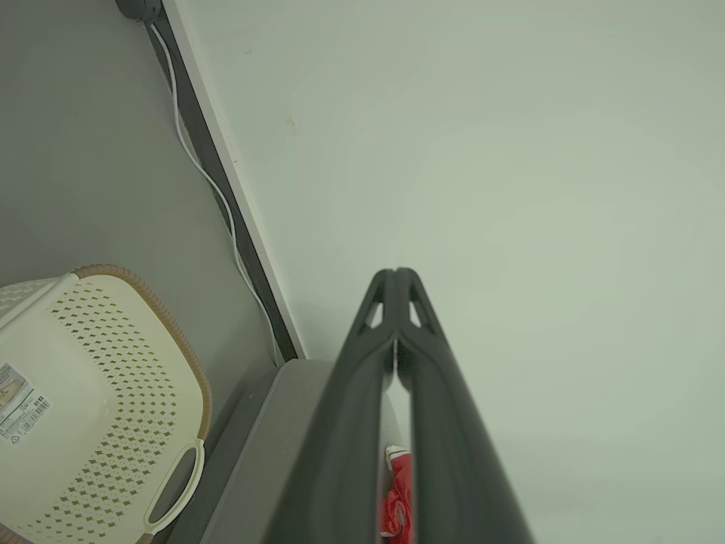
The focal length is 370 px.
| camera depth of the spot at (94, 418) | 0.473 meters. |
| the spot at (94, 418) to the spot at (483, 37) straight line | 0.694 meters. |
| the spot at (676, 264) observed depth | 0.514 meters. |
